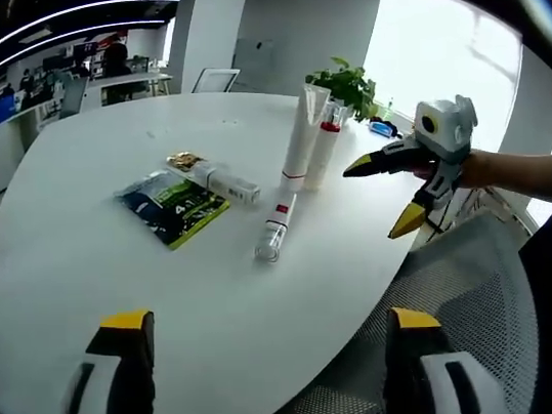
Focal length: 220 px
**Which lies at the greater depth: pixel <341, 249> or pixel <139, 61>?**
It's pixel <139, 61>.

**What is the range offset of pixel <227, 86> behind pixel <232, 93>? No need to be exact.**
My estimate is 26 cm.

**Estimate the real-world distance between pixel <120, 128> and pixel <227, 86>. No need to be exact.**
The distance is about 112 cm.

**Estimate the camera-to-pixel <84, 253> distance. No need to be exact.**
Roughly 19 cm.

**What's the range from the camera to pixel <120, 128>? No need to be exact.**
Somewhere near 50 cm.

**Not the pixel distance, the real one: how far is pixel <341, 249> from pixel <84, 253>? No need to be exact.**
Somewhere around 35 cm.

